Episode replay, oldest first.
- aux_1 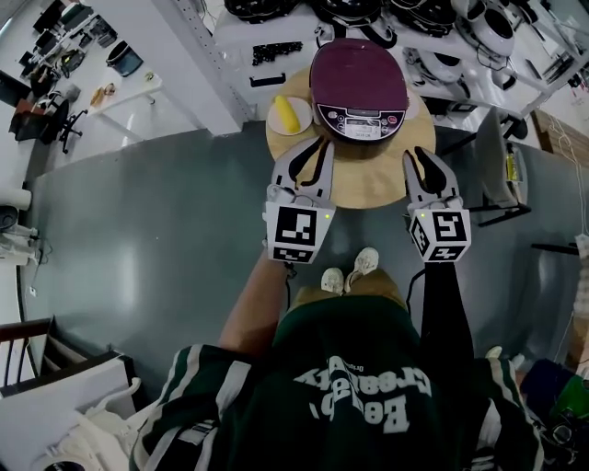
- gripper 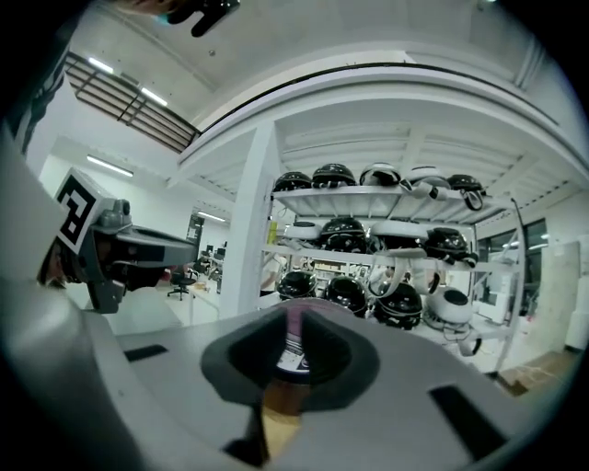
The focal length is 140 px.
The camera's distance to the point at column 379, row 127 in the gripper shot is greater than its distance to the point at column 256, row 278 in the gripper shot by 7.2 inches.
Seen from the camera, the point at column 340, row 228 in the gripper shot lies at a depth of 31.8 inches.
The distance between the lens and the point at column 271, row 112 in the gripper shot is 45.6 inches.
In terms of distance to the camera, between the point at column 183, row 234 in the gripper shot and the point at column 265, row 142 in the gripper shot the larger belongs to the point at column 183, row 234 in the gripper shot.
